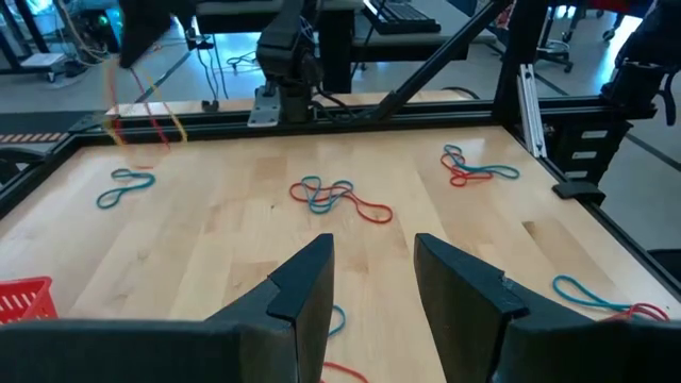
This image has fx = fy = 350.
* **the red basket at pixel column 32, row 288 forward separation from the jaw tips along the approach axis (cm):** 13.6
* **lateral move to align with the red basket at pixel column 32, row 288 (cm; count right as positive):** -26.3
